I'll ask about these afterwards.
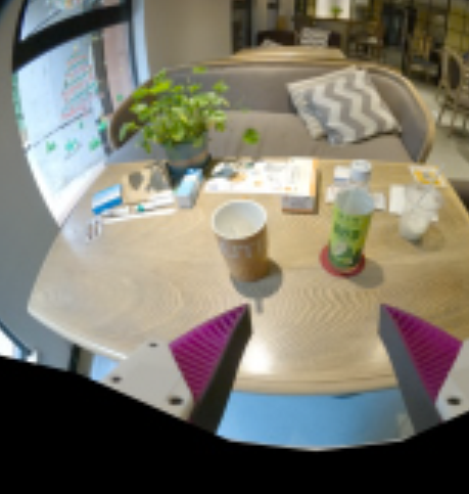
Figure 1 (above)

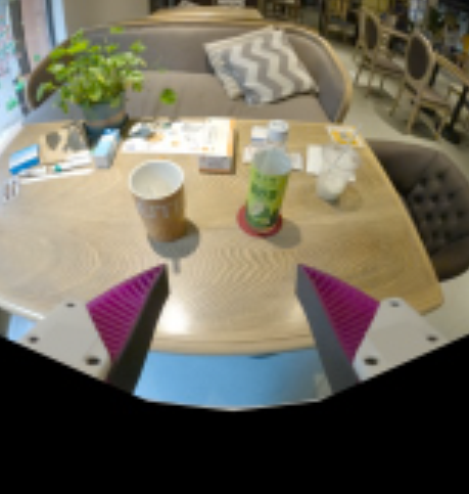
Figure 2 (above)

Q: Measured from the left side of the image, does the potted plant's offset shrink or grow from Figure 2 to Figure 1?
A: Grow
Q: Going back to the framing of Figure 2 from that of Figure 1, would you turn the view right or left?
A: Right
